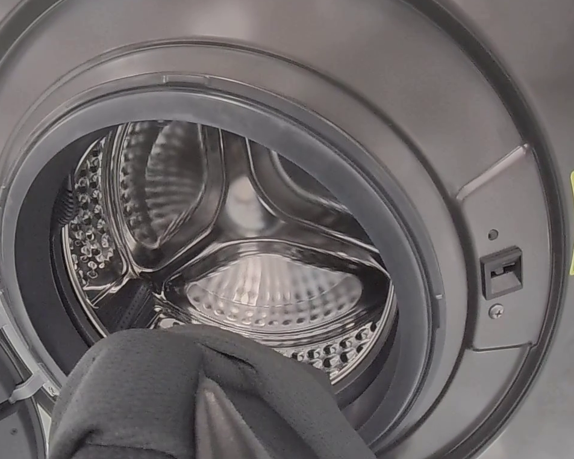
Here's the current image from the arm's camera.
distance between the spot at pixel (215, 26) and the drum at (231, 257) (centimeters): 40
farther one between the drum at (231, 257) and the black garment at (159, 402): drum
the black garment at (159, 402) / the spot at pixel (191, 241) distance (centimeters): 44
distance between the spot at pixel (202, 223) and the spot at pixel (96, 21) (centimeters): 36
the spot at pixel (96, 21) depth estimate (centimeters): 12
the spot at pixel (150, 277) depth value (centimeters): 52
